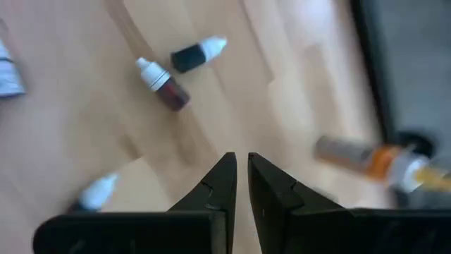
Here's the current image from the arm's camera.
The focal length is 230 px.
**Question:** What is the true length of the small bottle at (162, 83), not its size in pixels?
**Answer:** 5.0 cm

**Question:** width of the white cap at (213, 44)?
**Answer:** 1.5 cm

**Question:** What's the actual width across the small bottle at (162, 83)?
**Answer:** 1.8 cm

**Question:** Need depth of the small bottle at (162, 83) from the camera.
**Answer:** 17.8 cm

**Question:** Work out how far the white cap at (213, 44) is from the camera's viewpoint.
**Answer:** 19.0 cm

